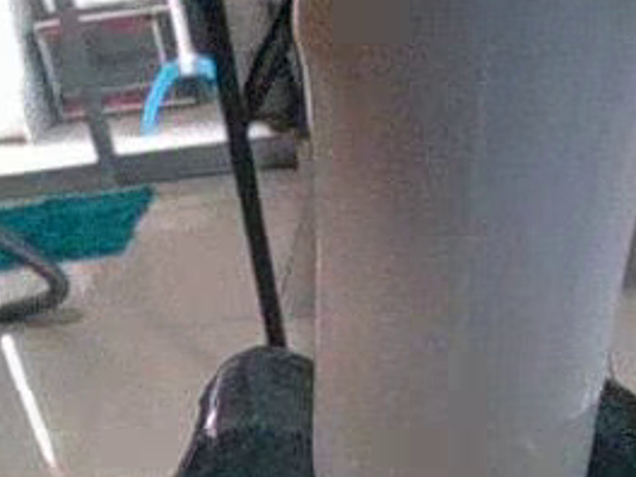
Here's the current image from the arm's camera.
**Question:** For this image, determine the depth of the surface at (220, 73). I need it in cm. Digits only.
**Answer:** 110.8

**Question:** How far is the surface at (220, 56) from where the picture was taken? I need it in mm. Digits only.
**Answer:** 1098

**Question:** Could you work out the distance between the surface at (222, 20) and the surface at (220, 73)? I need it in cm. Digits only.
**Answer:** 5.9

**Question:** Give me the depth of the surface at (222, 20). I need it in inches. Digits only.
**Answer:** 42.6

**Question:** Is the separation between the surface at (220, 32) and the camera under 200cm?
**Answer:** Yep

